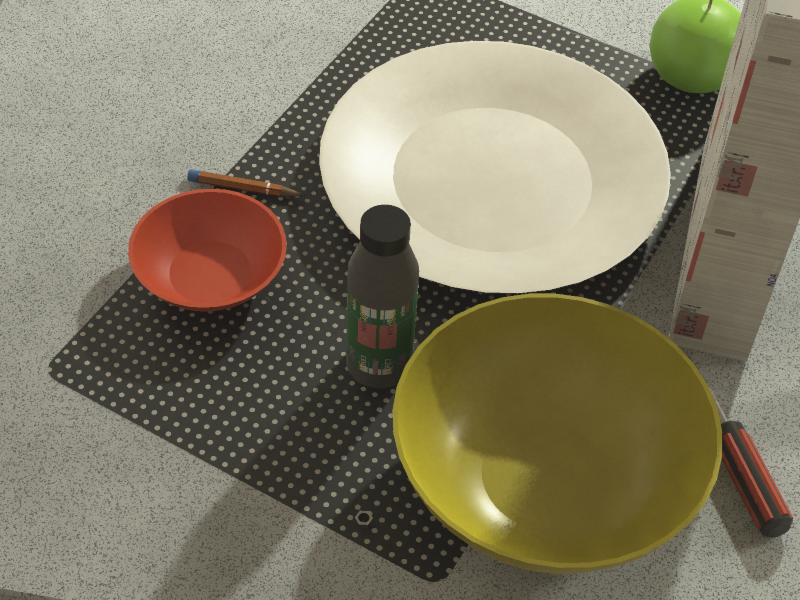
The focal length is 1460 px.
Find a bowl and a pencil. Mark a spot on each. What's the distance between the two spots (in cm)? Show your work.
Bowl: pixel (557, 432), depth ≈ 93.8 cm
Pencil: pixel (241, 184), depth ≈ 106.0 cm
Offset in the image plane ≈ 27.4 cm
Depth offset = 106.0 - 93.8 = 12.2 cm
Straight-line distance = sqrt(offset in the image plane^2 + depth offset^2) = sqrt(27.4^2 + 12.2^2) = 30.0 cm
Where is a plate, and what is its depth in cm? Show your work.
Position in the image: (499, 164)
Edges: (320, 151), (669, 182)
Span in the image = sqrt((669 - 320)^2 + (182 - 151)^2) = 350 px
Actual span ≈ 25.3 cm
Depth = focal length * actual span / span in the image = 1460 * 25.3 / 350 = 105.5 cm
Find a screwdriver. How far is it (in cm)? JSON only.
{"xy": [752, 478], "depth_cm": 90.2}
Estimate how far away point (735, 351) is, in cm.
98.0
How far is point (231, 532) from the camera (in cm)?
88.9
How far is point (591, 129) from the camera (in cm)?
110.7
